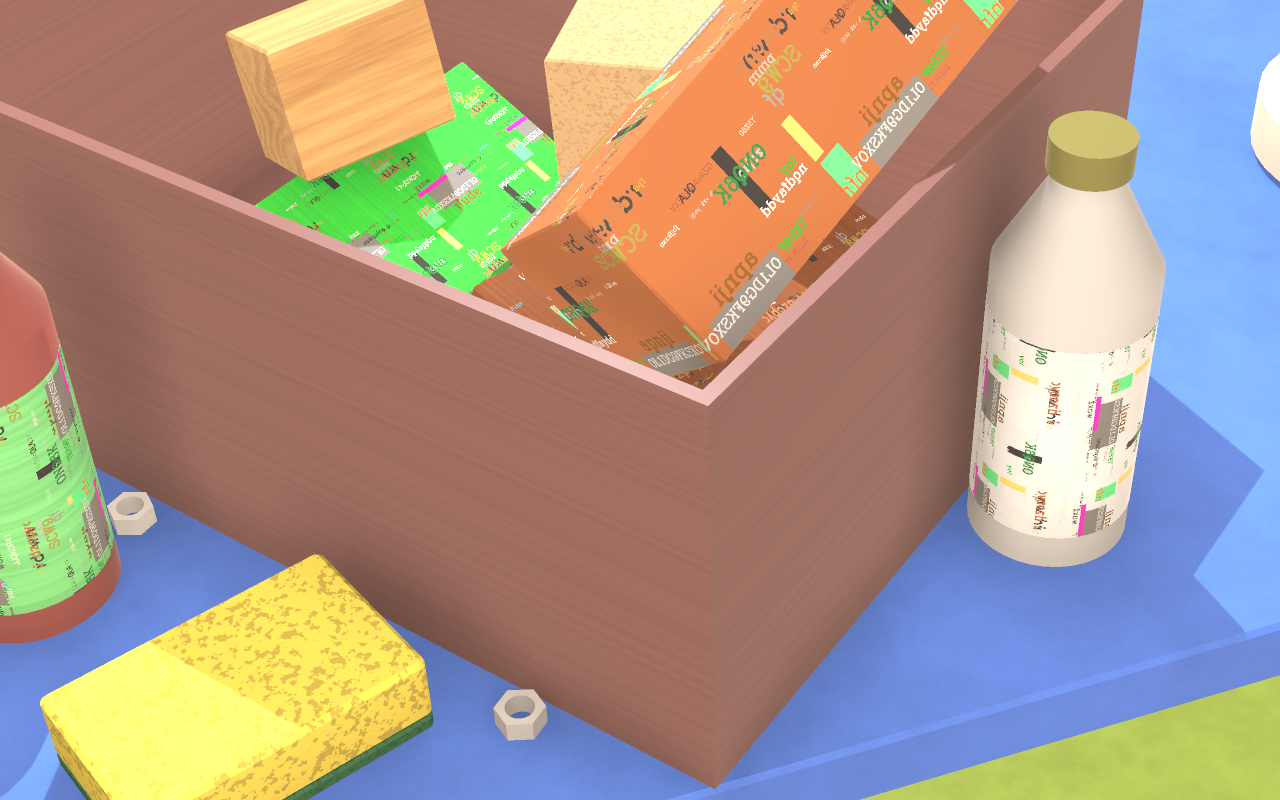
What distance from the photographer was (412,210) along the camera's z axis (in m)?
0.864

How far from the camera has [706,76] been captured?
62.6 centimetres

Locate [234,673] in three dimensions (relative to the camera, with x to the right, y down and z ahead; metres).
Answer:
(-0.139, 0.094, 0.686)

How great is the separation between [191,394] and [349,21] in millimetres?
178

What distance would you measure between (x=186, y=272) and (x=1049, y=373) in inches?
11.93

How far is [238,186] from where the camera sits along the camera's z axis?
0.972 metres

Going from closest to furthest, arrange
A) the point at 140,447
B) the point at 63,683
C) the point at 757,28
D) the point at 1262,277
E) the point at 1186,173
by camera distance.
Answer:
the point at 757,28 < the point at 63,683 < the point at 140,447 < the point at 1262,277 < the point at 1186,173

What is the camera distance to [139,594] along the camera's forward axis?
76.5 cm

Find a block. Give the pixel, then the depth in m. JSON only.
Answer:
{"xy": [340, 81], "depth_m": 0.828}

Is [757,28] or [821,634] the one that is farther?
[821,634]

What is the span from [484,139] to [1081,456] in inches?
12.60

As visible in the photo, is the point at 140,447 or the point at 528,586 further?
the point at 140,447

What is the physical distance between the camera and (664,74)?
68.0 centimetres

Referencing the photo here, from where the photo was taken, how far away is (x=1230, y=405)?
0.827 metres

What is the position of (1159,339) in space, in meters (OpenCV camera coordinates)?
(0.223, -0.026, 0.862)

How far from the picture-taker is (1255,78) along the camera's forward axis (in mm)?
1022

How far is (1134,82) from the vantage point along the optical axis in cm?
102.4

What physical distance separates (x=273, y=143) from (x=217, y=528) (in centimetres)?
17.1
